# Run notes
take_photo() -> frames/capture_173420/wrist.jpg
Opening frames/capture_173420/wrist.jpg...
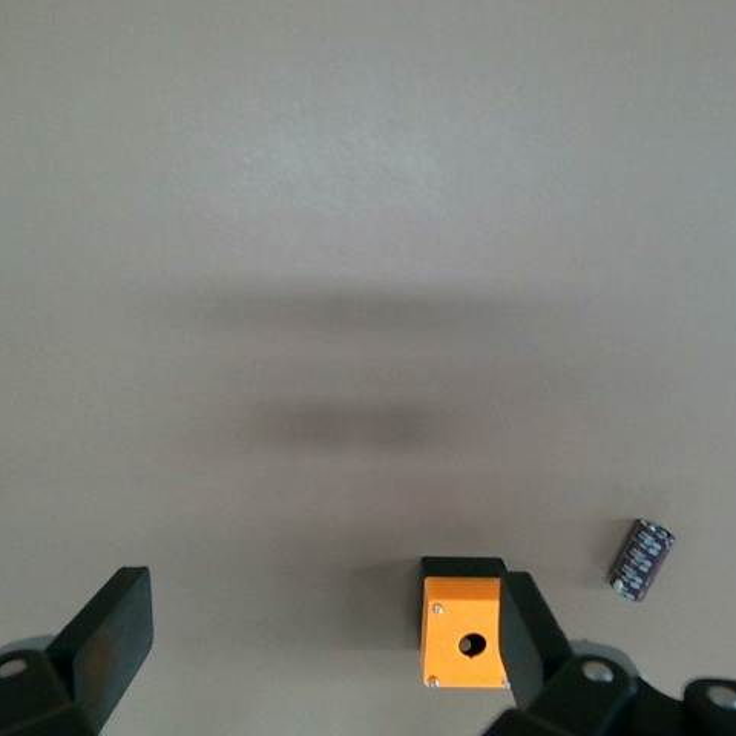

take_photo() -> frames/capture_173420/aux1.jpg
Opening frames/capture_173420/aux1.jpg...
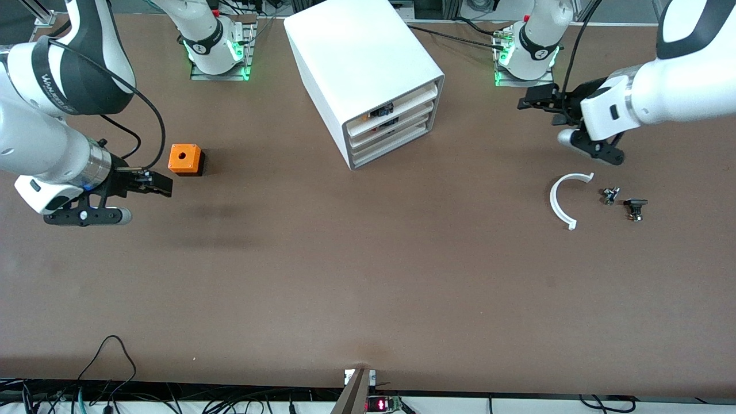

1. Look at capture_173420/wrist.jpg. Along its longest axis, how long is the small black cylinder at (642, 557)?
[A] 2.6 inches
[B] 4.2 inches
A
